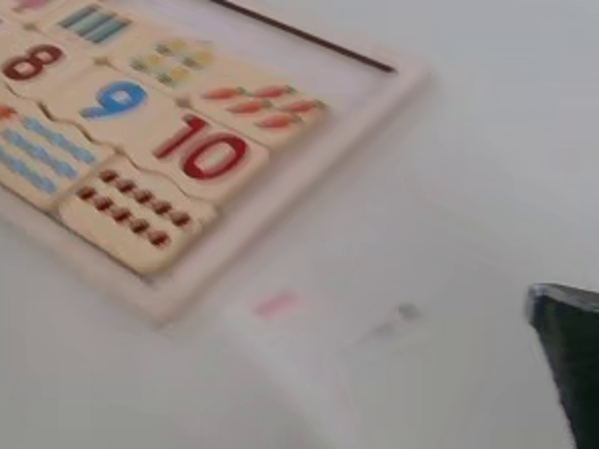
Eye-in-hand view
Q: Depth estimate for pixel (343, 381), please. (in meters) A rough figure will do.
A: 0.18 meters.
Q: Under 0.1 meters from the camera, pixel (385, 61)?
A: No.
